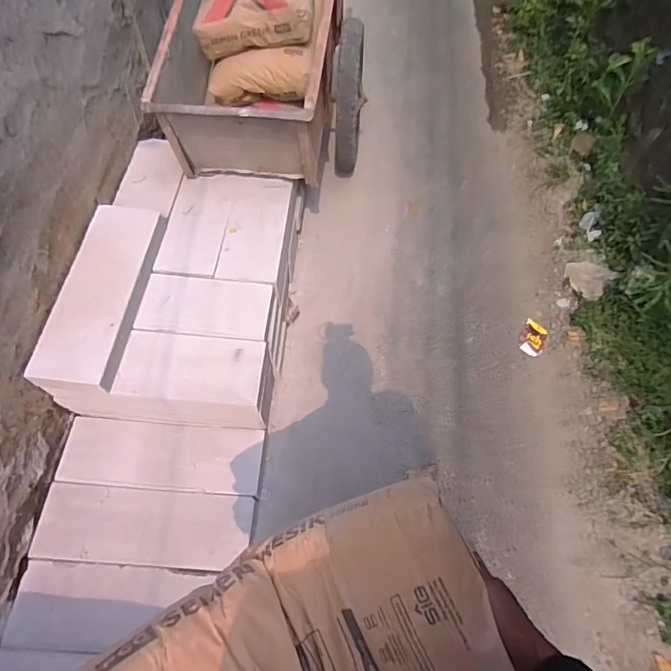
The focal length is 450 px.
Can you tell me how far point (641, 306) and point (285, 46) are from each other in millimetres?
1426

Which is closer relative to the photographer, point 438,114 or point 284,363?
point 284,363

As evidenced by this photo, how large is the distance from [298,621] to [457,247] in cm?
150.5

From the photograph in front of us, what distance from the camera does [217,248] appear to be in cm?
144.0

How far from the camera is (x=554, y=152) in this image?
2034 millimetres

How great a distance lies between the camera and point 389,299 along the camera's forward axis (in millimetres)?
1694

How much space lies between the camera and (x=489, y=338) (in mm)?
1619

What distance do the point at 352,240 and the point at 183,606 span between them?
1501 millimetres

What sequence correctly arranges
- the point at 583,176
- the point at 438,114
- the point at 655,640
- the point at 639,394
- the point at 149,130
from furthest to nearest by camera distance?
the point at 438,114 > the point at 583,176 > the point at 149,130 > the point at 639,394 > the point at 655,640

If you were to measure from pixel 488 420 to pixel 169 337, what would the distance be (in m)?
1.031

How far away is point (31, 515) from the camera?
3.992ft

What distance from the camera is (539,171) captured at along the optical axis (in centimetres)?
200.1

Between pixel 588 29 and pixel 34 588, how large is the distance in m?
2.964

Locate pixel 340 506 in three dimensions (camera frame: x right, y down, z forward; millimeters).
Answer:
(6, 226, 604)

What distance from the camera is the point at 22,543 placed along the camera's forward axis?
1191 mm

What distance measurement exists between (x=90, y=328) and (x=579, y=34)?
8.054 ft

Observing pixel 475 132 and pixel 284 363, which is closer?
pixel 284 363

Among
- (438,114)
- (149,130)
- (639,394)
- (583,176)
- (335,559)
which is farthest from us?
(438,114)

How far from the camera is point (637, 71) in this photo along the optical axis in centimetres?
178.8

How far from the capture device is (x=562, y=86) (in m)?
2.086

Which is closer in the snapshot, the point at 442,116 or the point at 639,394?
the point at 639,394

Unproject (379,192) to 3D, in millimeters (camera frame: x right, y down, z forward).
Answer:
(187, -616, 1946)

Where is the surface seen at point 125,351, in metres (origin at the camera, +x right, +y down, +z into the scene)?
(-0.588, 0.044, 1.255)
